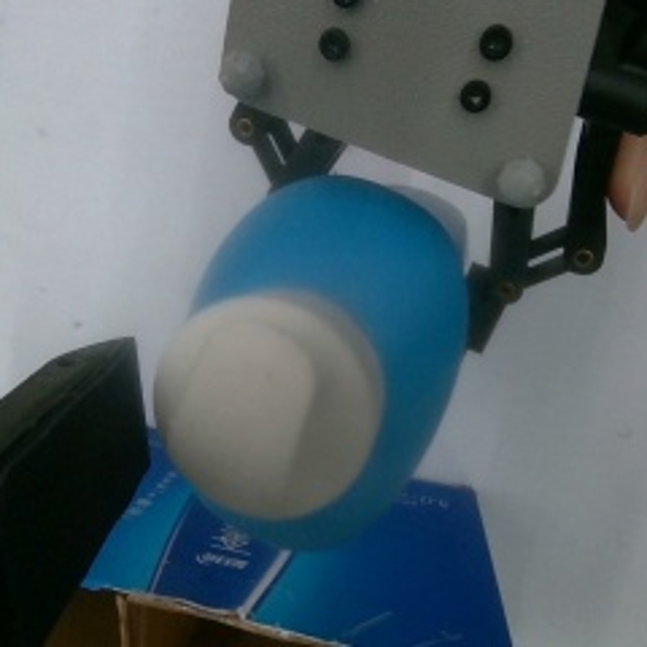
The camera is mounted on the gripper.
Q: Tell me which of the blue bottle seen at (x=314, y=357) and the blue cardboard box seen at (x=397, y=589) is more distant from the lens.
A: Comparing how far the blue bottle seen at (x=314, y=357) and the blue cardboard box seen at (x=397, y=589) are from the camera, the farther is the blue cardboard box.
